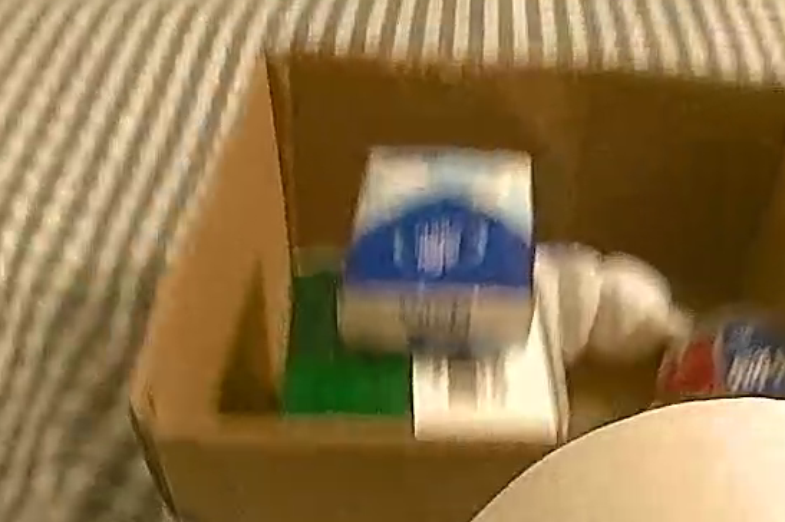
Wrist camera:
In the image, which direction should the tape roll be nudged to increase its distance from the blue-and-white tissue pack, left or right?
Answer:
right
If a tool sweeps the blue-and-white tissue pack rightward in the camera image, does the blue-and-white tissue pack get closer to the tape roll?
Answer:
yes
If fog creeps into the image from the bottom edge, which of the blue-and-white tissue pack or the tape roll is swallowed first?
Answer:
the tape roll
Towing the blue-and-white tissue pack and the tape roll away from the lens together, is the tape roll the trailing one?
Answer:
yes
